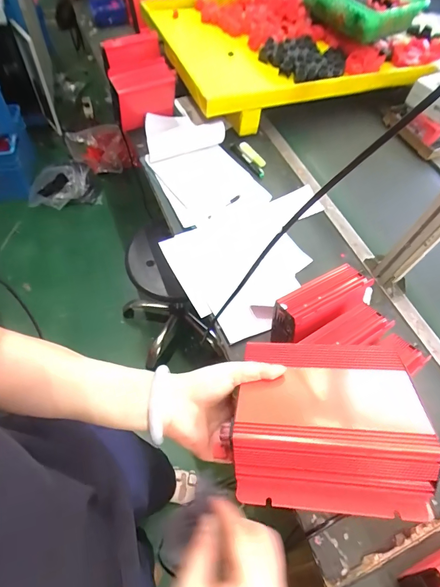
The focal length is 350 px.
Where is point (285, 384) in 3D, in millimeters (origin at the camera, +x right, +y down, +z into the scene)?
(103, 142, 553)

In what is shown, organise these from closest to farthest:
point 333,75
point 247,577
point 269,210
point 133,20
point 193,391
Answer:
point 247,577, point 193,391, point 269,210, point 333,75, point 133,20

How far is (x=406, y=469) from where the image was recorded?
11.60 inches

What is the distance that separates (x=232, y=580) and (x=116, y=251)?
145.4 centimetres

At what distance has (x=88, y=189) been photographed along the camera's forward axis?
5.315 feet

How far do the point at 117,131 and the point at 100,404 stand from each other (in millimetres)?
1609

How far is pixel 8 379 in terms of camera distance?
0.323 m

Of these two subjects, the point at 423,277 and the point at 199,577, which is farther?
the point at 423,277

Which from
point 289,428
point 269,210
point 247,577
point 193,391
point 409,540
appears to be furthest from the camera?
point 269,210

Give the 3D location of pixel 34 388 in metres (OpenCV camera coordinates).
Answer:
(-0.171, 0.087, 0.327)

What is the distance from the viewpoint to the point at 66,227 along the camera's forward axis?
5.134 feet

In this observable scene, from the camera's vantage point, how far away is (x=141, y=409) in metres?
0.333

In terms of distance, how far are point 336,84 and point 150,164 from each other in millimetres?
573

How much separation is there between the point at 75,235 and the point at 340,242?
3.962ft

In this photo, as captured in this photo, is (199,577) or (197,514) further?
(197,514)

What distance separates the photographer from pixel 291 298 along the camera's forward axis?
60.7cm

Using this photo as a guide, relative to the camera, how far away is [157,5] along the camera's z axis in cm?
101.1

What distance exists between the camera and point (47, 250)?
1574mm

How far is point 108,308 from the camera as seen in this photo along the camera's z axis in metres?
1.521

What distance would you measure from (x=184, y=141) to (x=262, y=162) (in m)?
0.235

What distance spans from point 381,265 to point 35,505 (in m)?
0.741

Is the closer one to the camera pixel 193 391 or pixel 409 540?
pixel 193 391

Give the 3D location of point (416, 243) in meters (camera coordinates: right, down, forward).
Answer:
(0.373, -0.095, 0.657)
